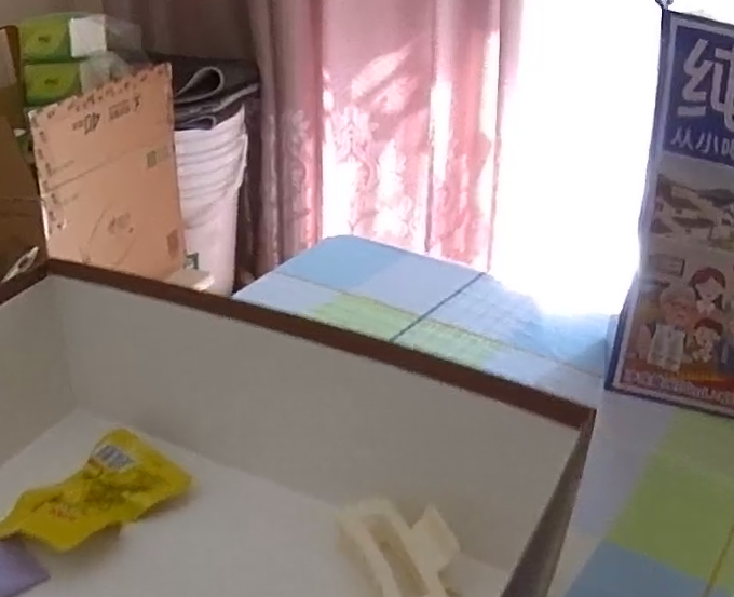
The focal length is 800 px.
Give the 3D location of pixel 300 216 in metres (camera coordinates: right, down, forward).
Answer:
(-0.141, -0.181, 1.764)

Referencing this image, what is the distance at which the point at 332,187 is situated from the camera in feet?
5.732

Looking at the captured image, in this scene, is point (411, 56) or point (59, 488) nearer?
point (59, 488)

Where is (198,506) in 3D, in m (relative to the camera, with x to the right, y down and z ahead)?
(-0.097, 0.119, 0.448)

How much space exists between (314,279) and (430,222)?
1010 mm

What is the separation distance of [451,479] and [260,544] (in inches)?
4.40

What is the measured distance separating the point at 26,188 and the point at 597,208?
3.628 ft

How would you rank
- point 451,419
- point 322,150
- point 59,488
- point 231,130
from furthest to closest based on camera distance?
1. point 322,150
2. point 231,130
3. point 59,488
4. point 451,419

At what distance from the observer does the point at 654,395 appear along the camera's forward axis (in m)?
0.570

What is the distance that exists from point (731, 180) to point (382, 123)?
1.231 meters

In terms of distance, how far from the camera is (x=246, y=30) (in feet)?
5.632

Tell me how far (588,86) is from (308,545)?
135.0cm

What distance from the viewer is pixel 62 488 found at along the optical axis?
1.486 feet

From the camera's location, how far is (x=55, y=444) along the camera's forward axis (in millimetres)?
495

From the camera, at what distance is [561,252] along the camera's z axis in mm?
1663

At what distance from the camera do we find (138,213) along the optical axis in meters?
1.380

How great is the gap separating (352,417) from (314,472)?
51mm

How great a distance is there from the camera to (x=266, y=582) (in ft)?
1.307

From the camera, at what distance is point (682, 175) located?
0.497 meters

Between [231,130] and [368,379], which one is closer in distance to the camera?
[368,379]

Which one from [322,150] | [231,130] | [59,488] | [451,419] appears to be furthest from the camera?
[322,150]

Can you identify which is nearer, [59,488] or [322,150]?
[59,488]

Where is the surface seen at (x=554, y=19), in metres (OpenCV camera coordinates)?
(0.367, -0.557, 1.493)
